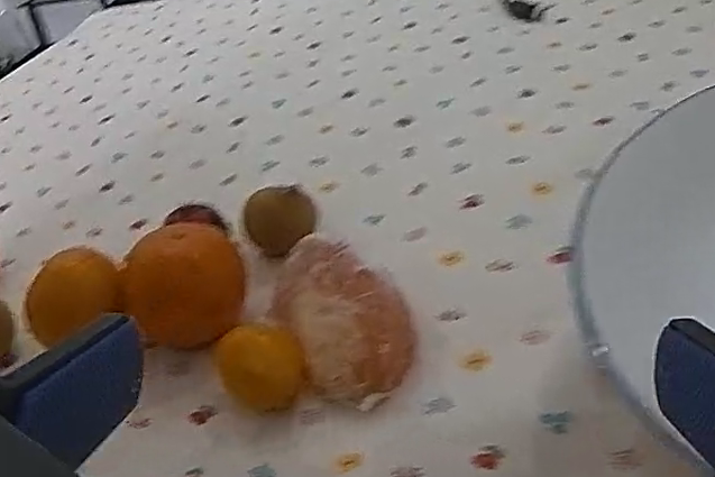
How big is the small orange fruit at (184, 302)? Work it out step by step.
Real size ≈ 4.0 cm
Edge pixels: (184, 223), (184, 348)
Size in the image = 348 − 223 = 125 px
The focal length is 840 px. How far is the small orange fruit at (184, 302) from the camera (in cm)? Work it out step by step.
Depth = focal length × real size ÷ size in the image = 840 × 4.0 ÷ 125 = 26.9 cm
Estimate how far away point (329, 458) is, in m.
0.213
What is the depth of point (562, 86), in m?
0.378
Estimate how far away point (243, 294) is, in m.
0.262
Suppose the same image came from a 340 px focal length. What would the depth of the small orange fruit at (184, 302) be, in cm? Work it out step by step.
Depth = focal length × real size ÷ size in the image = 340 × 4.0 ÷ 125 = 10.9 cm
